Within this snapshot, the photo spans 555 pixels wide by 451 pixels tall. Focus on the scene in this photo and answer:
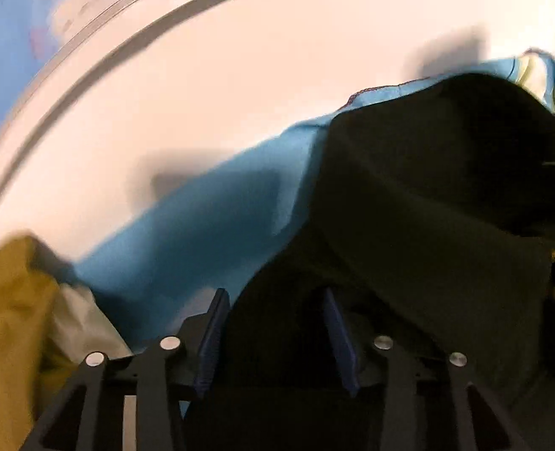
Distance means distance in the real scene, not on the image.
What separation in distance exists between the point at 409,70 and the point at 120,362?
0.626ft

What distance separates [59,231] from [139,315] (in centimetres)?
7.9

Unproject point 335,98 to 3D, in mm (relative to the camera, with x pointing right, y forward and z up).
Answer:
(30, 119, 65)

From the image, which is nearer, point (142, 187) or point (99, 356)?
point (99, 356)

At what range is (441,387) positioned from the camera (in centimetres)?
5.1

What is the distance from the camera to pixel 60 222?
4.66 inches

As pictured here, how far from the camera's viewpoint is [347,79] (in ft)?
0.38

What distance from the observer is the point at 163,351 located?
0.07m

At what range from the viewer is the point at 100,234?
130mm

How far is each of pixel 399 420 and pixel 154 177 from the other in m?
0.14

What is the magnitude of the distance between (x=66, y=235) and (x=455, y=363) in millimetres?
201

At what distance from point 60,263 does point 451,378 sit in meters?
0.22

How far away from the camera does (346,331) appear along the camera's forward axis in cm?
7.8

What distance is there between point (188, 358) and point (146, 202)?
0.293 feet

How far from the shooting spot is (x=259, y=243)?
0.14 metres

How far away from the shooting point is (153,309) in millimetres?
152

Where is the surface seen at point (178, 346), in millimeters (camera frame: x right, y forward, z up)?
(-30, 69, -37)

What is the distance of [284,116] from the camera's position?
0.395 feet

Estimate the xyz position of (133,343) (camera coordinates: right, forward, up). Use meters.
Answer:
(-0.107, 0.156, -0.087)
